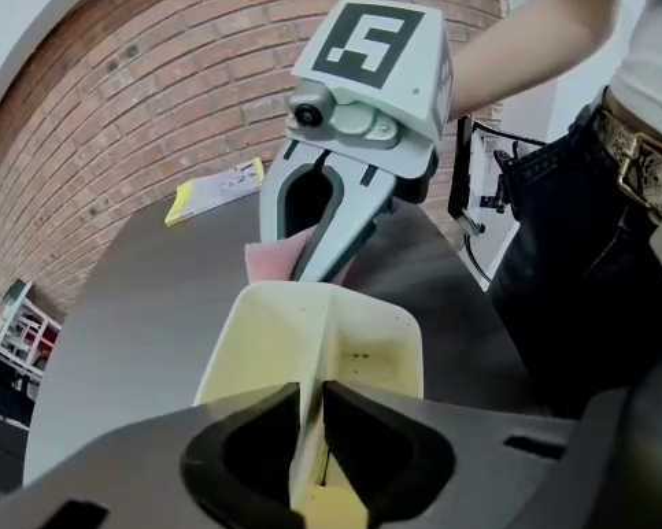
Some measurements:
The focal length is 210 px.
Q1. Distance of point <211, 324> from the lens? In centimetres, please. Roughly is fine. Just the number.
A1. 23

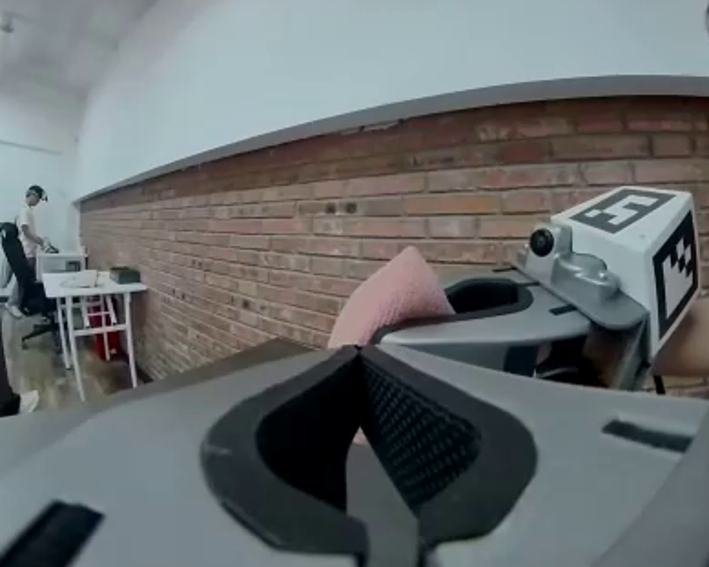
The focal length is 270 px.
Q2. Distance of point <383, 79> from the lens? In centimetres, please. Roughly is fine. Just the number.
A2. 52

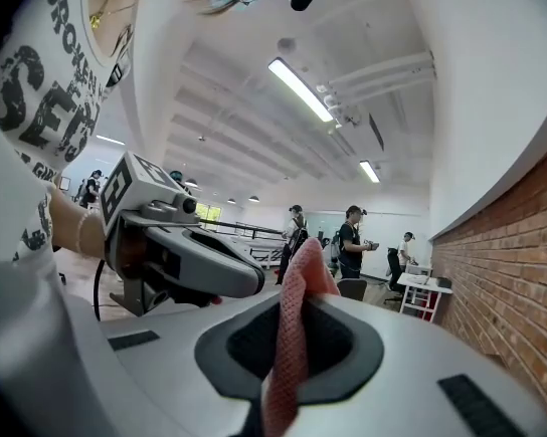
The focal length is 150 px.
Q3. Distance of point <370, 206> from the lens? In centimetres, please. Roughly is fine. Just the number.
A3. 434

